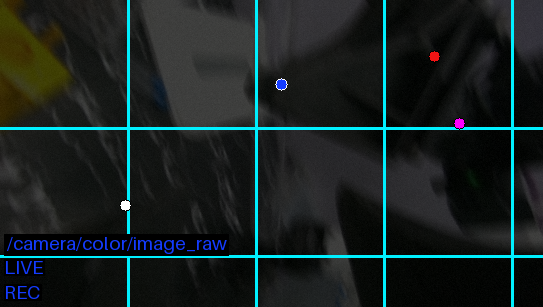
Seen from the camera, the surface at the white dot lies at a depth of 343 mm.
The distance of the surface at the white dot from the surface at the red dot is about 350 mm.
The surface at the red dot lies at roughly 145 mm from the camera.
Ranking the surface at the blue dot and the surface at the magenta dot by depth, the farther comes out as the surface at the magenta dot.
